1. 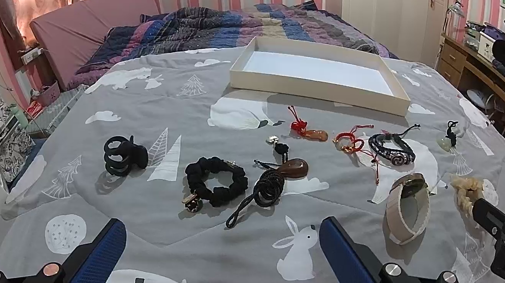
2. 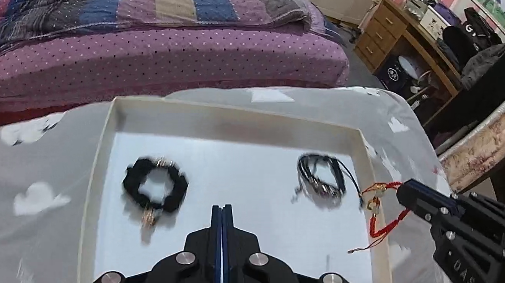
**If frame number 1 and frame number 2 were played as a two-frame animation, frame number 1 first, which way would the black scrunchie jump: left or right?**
Left.

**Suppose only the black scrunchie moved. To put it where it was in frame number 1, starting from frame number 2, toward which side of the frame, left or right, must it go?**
Right.

